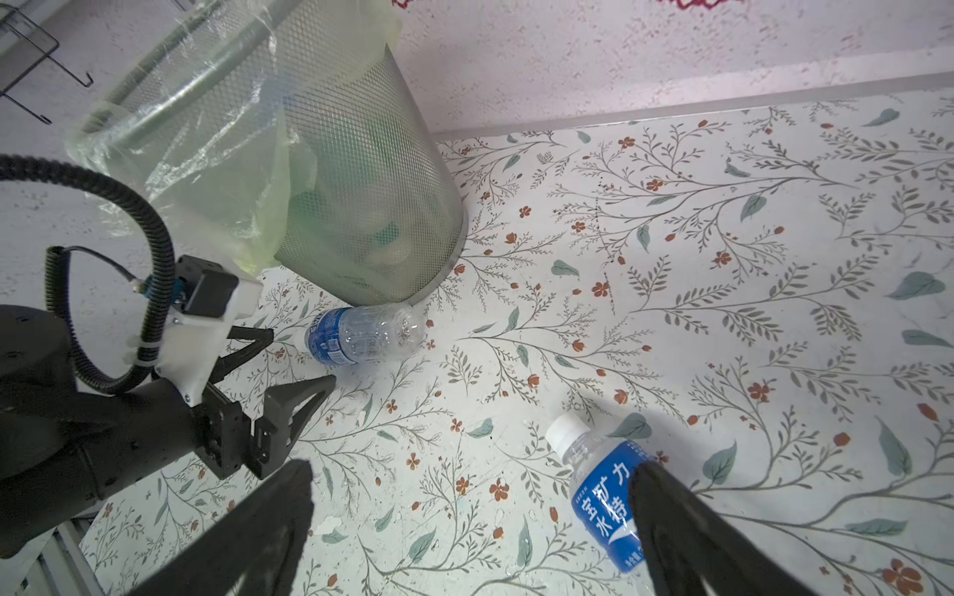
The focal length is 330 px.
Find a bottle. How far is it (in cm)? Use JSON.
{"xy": [362, 334], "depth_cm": 37.1}
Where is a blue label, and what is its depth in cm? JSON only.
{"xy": [601, 499], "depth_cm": 21.2}
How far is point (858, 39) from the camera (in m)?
0.34
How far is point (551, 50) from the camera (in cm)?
44.8
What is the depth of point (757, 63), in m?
0.38
